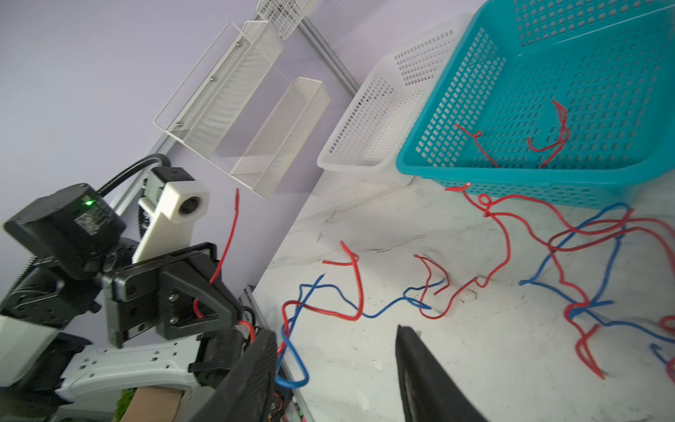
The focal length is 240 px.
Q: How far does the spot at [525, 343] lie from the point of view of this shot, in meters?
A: 0.24 m
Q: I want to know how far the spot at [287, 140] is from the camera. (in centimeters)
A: 59 cm
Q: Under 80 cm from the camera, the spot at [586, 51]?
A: yes
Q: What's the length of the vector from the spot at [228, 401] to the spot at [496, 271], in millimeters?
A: 328 mm
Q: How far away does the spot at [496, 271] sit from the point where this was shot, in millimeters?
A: 294 mm
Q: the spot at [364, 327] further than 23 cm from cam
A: yes
